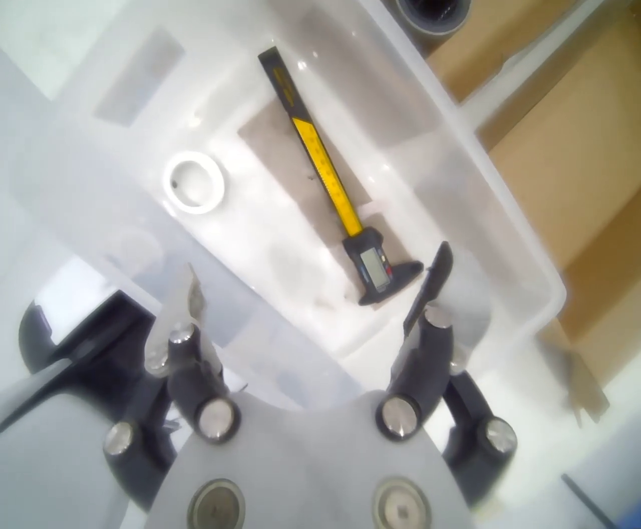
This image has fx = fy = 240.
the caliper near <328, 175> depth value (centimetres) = 20.5
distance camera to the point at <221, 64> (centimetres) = 18.5
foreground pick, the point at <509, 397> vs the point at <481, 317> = point at <481, 317>
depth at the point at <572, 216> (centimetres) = 24.4
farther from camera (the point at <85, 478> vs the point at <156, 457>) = point at <85, 478>
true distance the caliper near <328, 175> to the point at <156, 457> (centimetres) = 19.8
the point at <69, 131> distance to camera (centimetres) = 12.1
